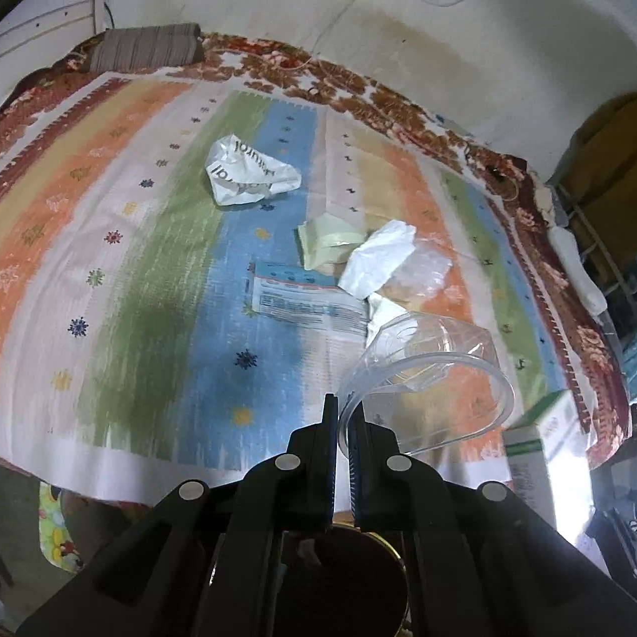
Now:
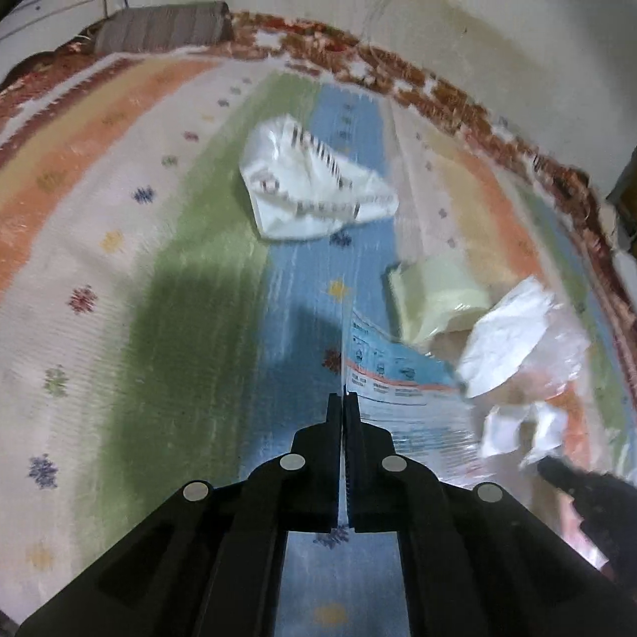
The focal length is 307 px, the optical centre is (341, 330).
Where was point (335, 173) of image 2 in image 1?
[262, 166]
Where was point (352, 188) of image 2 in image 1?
[274, 175]
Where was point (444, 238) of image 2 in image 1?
[347, 206]
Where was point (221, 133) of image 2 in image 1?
[194, 143]
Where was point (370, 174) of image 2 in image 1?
[287, 165]
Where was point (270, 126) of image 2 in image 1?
[222, 140]
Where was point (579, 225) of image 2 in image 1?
[511, 204]
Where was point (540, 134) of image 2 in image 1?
[477, 127]
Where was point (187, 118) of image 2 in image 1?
[171, 133]
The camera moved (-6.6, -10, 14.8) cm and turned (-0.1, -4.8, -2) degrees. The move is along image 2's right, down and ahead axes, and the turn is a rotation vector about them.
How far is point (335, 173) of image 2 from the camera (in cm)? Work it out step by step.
Same point in image 1: (262, 166)
Lens distortion: too large to triangulate
Depth ~ 23.6 cm
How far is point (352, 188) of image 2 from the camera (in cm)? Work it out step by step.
Same point in image 1: (274, 175)
Lens distortion: too large to triangulate
Depth ~ 24.3 cm
